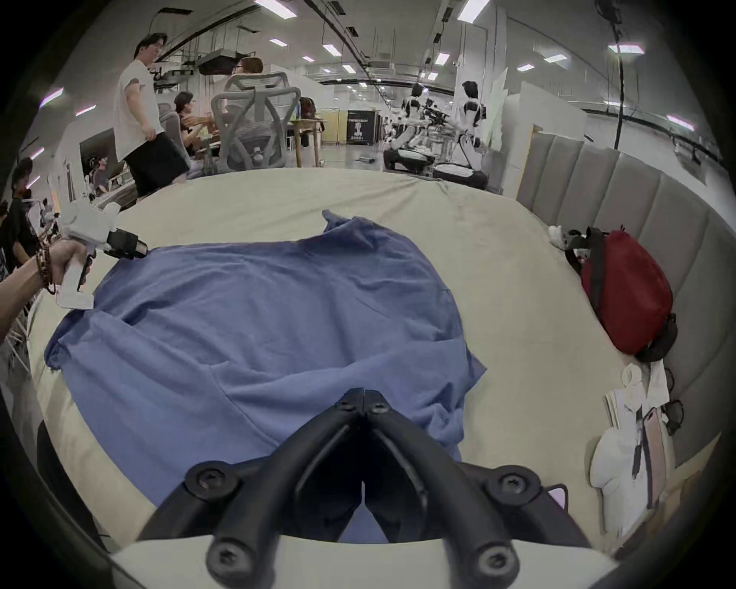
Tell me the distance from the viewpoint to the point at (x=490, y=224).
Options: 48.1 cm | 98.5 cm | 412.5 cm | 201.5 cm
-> 48.1 cm
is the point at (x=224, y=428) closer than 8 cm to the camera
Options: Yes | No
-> No
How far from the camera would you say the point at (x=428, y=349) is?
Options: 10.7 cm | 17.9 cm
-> 17.9 cm
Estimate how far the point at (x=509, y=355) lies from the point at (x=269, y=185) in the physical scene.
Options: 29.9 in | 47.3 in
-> 29.9 in
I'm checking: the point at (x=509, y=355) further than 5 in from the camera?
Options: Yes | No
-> Yes
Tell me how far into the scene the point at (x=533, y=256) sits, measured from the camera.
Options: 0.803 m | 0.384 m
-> 0.384 m
